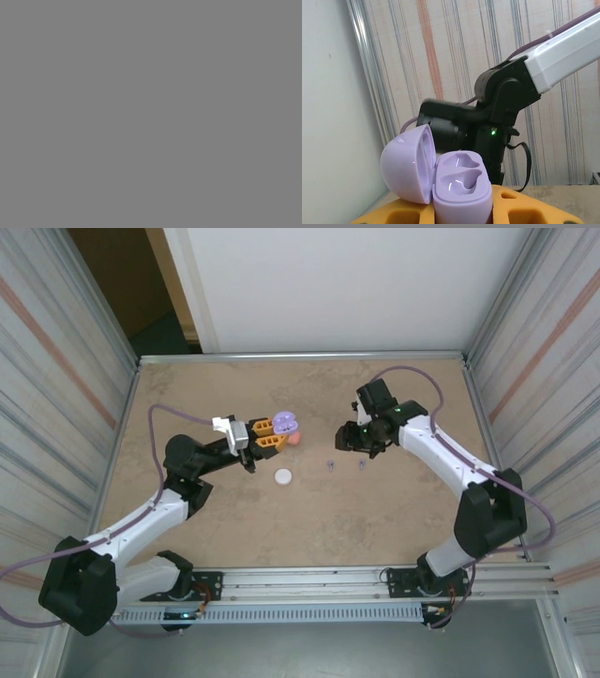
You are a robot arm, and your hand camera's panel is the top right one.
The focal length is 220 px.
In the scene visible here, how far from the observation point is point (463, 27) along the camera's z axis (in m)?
0.729

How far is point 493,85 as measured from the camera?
0.867ft

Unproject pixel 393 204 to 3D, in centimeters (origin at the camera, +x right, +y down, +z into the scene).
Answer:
(-2.0, 3.2, 7.6)

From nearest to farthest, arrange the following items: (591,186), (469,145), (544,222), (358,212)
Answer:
(544,222) → (469,145) → (591,186) → (358,212)

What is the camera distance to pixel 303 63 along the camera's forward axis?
69.2 cm

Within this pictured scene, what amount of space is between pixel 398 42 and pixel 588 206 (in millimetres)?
785

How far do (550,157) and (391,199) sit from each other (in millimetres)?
579

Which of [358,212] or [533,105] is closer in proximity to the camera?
[533,105]

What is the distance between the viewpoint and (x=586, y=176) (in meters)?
0.694

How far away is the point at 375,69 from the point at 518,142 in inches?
23.49

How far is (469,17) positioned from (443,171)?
716mm

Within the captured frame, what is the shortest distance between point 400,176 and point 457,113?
0.685ft

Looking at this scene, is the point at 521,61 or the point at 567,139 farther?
the point at 567,139

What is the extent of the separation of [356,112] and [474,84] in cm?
46.2

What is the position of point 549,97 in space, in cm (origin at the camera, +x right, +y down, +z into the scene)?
(31.1, -4.6, 68.2)

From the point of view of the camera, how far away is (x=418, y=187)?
7.0 cm

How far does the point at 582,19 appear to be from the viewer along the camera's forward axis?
29.7cm

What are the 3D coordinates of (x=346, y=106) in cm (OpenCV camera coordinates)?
(-37.9, -1.8, 81.6)

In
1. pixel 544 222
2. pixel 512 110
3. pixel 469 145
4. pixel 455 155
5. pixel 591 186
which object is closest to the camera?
pixel 544 222

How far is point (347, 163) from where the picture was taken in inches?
31.32

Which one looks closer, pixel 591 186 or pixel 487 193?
pixel 487 193

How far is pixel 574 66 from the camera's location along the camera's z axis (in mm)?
279

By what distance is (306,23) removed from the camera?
71.6 centimetres
